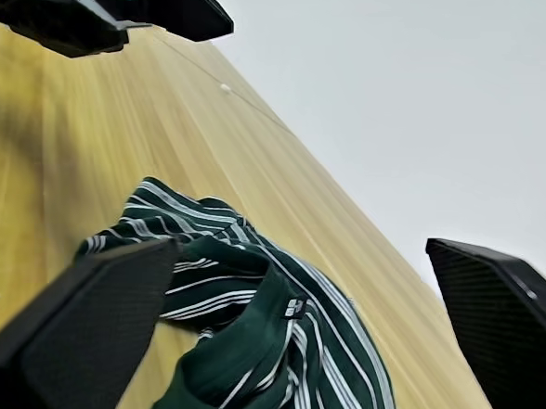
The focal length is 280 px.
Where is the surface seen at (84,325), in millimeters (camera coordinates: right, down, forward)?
(-38, 25, 57)

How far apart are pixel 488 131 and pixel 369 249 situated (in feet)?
0.994

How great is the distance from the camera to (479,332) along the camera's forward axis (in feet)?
0.219

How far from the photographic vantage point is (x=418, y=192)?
0.590m

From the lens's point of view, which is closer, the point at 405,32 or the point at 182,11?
the point at 182,11

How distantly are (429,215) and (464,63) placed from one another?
289mm

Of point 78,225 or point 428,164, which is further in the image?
point 428,164

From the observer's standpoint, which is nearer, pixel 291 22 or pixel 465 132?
pixel 465 132

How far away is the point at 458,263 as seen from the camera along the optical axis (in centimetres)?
7.6

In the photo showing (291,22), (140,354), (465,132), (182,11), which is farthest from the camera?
(291,22)

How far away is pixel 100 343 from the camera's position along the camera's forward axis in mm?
61

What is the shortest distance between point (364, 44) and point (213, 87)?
1.140 ft

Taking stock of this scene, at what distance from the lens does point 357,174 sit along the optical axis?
658 millimetres

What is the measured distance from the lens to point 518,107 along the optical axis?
485mm

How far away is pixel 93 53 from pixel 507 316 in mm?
218

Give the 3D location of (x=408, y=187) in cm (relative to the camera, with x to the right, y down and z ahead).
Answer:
(28.8, -3.5, 60.0)

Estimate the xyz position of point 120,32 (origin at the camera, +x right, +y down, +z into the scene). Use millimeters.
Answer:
(-81, -91, 157)

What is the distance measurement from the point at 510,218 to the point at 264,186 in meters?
0.449

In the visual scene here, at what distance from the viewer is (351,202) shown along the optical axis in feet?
2.143

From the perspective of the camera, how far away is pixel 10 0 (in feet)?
0.490

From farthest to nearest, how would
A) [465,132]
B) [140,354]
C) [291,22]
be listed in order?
1. [291,22]
2. [465,132]
3. [140,354]

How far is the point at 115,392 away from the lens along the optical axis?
6.5 cm

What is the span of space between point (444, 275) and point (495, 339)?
0.081 ft
